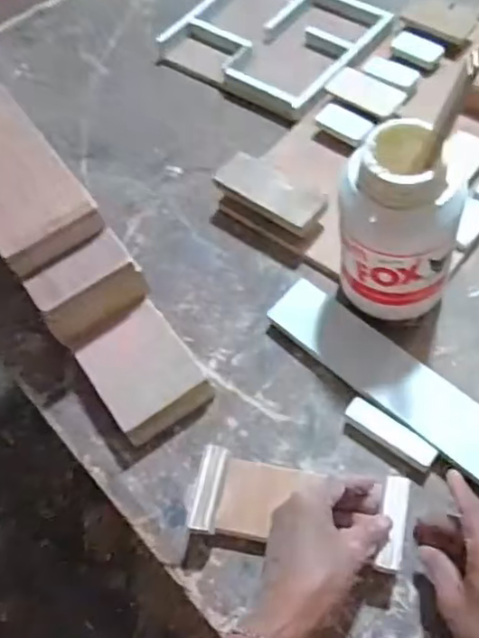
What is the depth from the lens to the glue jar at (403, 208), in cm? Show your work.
Opposite edges: (421, 120), (374, 318)
Actual span across the line of sight ≈ 16.3 cm
Span in the image = sqrt((421 - 374)^2 + (318 - 120)^2) = 204 px
Focal length ≈ 600 px
Depth = focal length * actual span / span in the image = 600 * 16.3 / 204 = 47.9 cm
